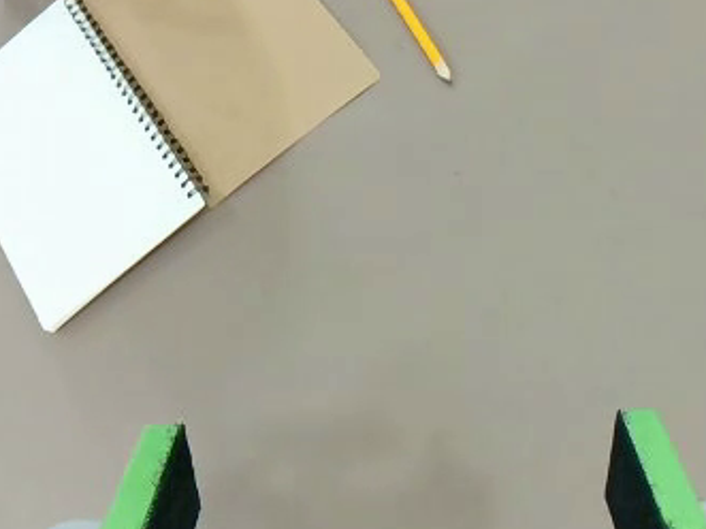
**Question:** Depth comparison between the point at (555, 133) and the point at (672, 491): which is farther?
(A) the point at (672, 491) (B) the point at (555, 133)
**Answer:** (B) the point at (555, 133)

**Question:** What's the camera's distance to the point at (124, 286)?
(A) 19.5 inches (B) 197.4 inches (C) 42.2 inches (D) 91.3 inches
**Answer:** (A) 19.5 inches

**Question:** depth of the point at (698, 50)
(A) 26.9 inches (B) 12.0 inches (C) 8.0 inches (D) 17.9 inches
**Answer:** (D) 17.9 inches

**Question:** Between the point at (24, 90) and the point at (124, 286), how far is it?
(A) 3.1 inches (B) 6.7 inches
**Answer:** (B) 6.7 inches

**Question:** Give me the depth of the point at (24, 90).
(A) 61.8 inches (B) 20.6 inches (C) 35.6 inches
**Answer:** (B) 20.6 inches

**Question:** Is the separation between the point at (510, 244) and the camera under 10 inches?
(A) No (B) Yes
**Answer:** (A) No

